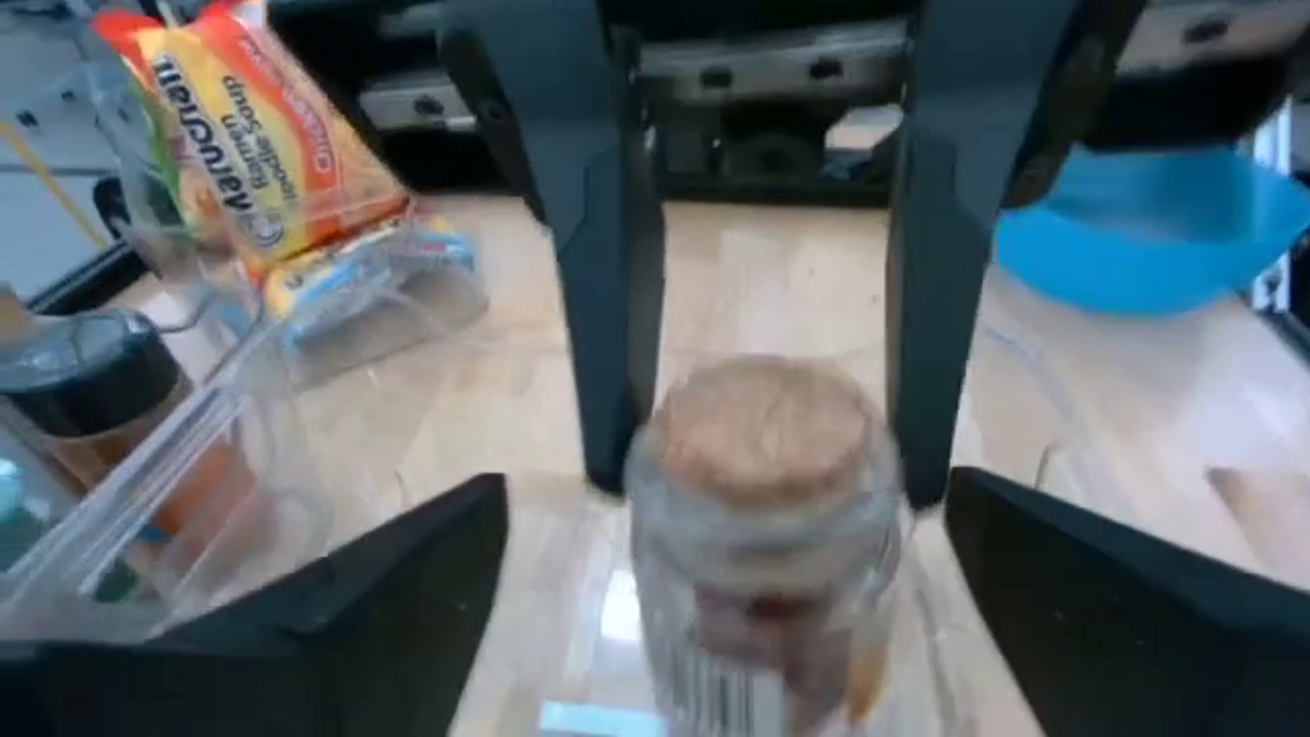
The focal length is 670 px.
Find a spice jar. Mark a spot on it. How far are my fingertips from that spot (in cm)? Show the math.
Where the fingertips would meet: pixel (721, 490), depth ≈ 11.0 cm
Spice jar: pixel (762, 461), depth ≈ 8.0 cm
Ahead = object depth − fingertip depth = 8.0 − 11.0 = -3.0 cm
Right of the fingertips ≈ 0.2 cm
Down from the fingertips ≈ -0.9 cm
Total distance = √(ahead² + right² + down²) = √((-3.0)² + 0.2² + (-0.9)²) = 3.1 cm
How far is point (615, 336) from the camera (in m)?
0.10
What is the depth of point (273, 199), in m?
0.35
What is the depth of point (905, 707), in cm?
22.5
